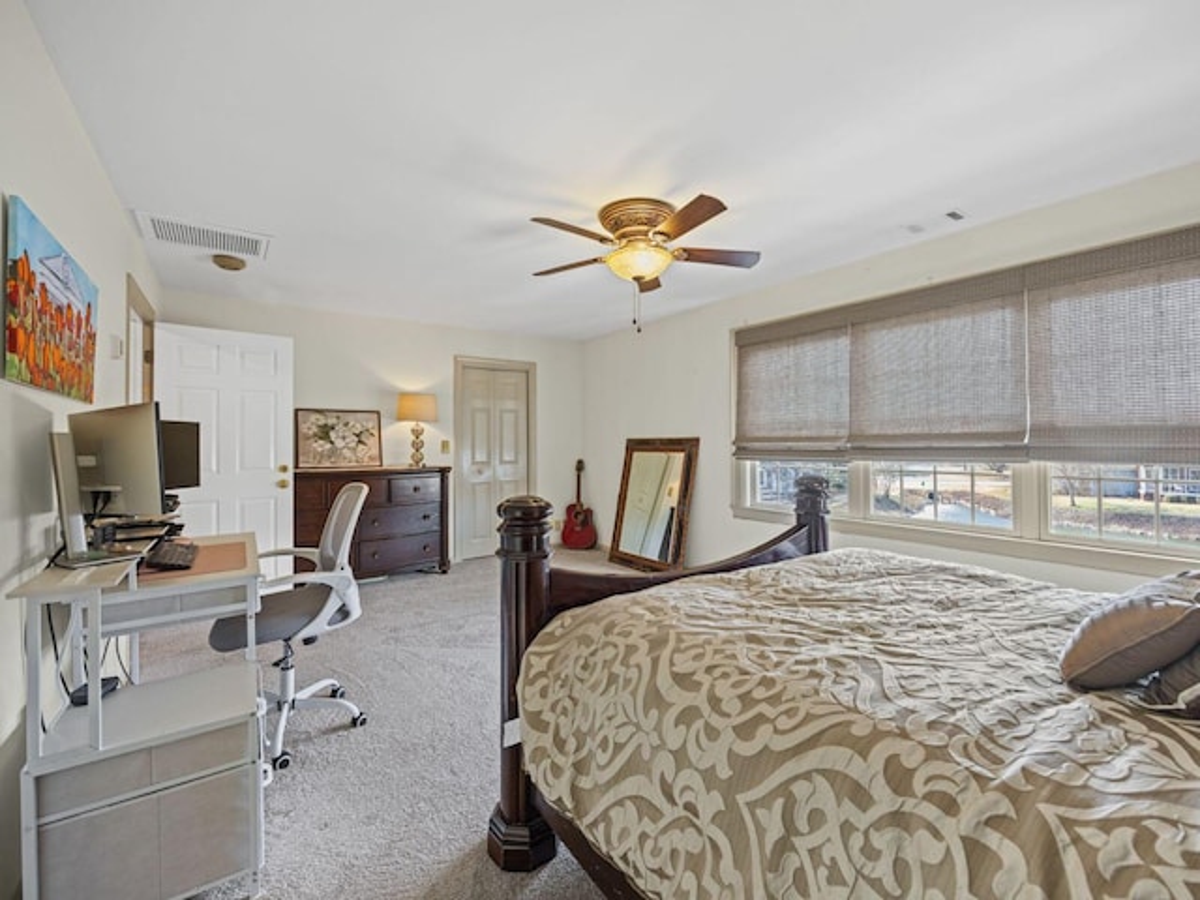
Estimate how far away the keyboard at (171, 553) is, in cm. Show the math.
Edges: (147, 556), (197, 555)
True span ≈ 17.4 cm
Span in the image = √((197 − 147)² + (556 − 555)²) = 50 px
Focal length ≈ 560 px
Depth = focal length × true span / span in the image = 560 × 17.4 / 50 = 194.9 cm
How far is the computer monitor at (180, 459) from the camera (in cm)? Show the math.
Edges: (178, 420), (180, 490)
True span ≈ 34.2 cm
Span in the image = √((180 − 178)² + (490 − 420)²) = 70 px
Depth = focal length × true span / span in the image = 560 × 34.2 / 70 = 273.6 cm
